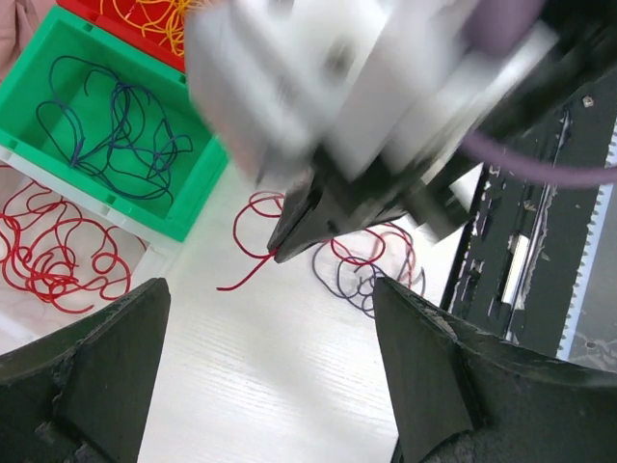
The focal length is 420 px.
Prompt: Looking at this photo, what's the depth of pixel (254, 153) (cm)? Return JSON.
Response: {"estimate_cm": 9.0}

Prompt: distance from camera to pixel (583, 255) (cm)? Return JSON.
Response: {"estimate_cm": 43.8}

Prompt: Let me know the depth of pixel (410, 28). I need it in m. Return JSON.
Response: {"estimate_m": 0.083}

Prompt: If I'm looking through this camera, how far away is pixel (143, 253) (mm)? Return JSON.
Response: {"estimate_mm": 380}

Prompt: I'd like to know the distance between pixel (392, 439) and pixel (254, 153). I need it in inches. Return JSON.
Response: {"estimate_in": 15.3}

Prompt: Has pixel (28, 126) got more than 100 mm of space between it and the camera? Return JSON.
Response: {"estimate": true}

